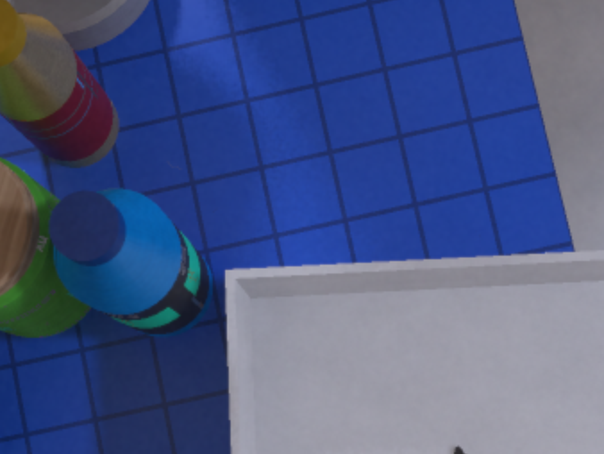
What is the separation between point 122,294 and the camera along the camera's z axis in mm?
493

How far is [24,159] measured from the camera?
648 millimetres

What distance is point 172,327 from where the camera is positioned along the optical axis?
0.59 m

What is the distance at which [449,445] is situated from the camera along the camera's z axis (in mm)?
595
